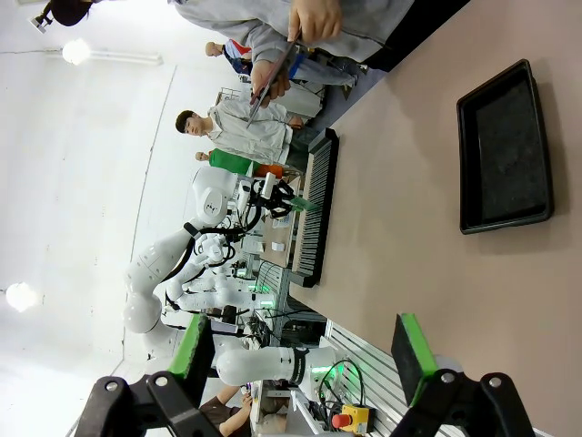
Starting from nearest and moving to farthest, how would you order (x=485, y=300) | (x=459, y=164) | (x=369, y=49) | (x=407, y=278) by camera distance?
1. (x=485, y=300)
2. (x=459, y=164)
3. (x=407, y=278)
4. (x=369, y=49)

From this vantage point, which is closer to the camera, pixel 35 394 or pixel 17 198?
pixel 35 394

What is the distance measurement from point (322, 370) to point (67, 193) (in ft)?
17.663

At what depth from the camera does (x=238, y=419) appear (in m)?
2.094

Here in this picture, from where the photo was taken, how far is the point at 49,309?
4469mm

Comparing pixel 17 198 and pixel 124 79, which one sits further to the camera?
pixel 124 79

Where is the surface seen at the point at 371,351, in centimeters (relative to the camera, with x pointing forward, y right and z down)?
(85.2, 22.0, 35.1)

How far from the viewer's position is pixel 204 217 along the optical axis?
959 mm

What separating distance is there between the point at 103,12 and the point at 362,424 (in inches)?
226.69

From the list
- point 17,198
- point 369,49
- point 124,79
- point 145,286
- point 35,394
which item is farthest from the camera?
point 124,79

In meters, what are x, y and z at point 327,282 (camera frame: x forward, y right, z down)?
(0.866, 0.094, 0.151)

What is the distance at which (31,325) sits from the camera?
426.6 cm

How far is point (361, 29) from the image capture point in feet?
2.197

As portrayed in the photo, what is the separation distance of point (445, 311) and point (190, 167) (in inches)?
222.96

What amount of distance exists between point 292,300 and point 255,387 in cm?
70.4

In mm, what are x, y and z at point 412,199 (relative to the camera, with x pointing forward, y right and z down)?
(538, 206, -46)

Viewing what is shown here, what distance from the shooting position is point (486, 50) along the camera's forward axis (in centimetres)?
36.9

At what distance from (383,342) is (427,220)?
23.0 cm

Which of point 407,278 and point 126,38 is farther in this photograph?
point 126,38

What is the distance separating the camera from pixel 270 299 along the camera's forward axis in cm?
217.3

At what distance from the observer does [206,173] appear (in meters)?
0.970

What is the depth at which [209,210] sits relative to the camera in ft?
3.133

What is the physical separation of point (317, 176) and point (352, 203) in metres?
0.281
